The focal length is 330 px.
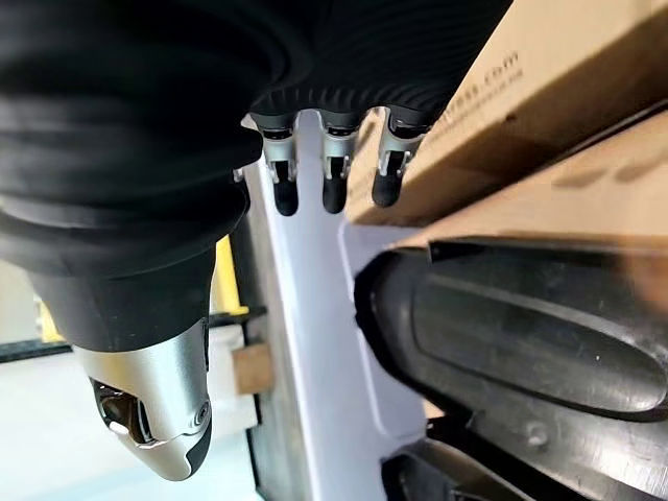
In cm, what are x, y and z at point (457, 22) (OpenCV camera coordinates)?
(2.8, -4.9, 6.5)

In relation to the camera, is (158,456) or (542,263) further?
(542,263)

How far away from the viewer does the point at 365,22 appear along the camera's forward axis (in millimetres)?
61

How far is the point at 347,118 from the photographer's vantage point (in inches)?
4.78

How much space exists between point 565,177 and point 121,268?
229 mm

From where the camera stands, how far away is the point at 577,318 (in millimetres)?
181

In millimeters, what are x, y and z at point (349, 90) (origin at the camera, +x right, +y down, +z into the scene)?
(8, -44, 81)

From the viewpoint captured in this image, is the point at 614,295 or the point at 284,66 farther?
the point at 614,295

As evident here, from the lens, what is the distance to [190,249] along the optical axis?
2.37 inches

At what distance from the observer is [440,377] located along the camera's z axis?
0.887 ft

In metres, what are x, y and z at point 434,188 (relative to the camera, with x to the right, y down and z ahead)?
(0.089, -0.060, 0.251)

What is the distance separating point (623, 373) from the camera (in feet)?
0.54

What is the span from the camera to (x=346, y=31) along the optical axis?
6.2cm

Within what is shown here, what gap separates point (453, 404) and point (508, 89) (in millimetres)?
219

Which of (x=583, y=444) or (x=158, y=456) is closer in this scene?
(x=158, y=456)

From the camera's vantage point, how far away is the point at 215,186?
62 mm

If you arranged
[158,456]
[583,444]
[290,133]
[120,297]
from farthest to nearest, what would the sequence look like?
[583,444] → [290,133] → [158,456] → [120,297]

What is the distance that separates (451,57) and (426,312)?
232 mm

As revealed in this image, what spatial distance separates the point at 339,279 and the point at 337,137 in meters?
0.23

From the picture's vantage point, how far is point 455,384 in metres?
0.26

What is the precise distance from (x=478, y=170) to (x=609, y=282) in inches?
4.14

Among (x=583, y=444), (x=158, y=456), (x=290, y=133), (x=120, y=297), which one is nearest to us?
(x=120, y=297)

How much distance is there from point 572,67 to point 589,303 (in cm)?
11.7
